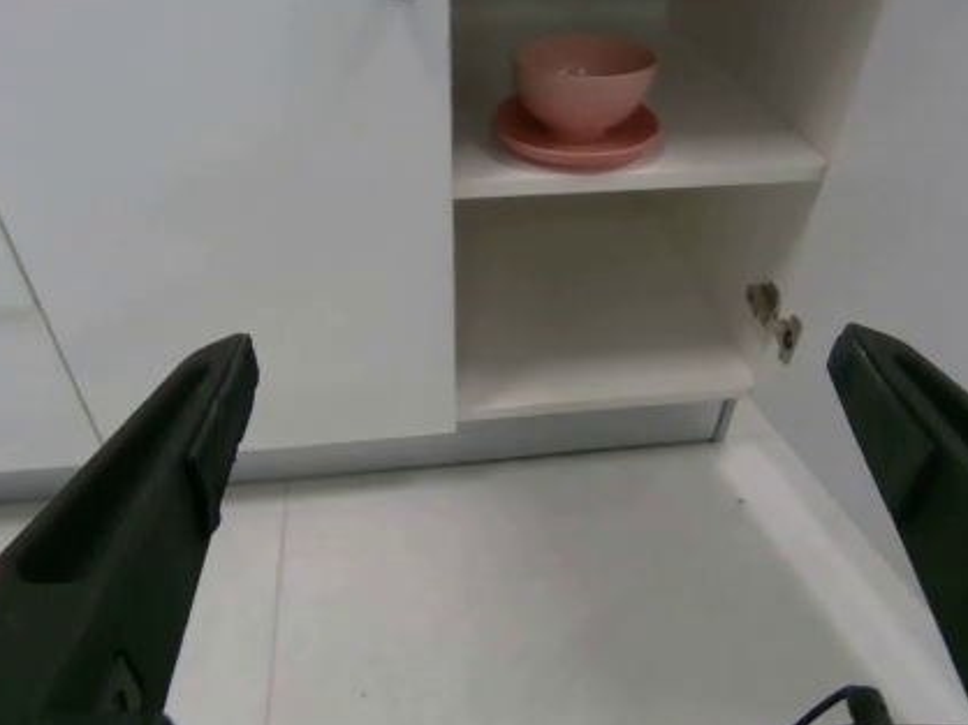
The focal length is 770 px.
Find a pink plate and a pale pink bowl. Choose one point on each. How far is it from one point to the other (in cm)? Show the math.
Pink plate: at (598, 156), depth ~ 71.8 cm
Pale pink bowl: at (594, 100), depth ~ 71.6 cm
Difference in the image plane ~ 5.2 cm
Depth difference = 71.8 - 71.6 = 0.2 cm
Straight-line distance = sqrt(difference in the image plane**2 + depth difference**2) = sqrt(5.2**2 + 0.2**2) = 5.2 cm
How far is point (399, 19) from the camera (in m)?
0.583
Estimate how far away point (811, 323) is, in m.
0.804
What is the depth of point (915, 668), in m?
0.790
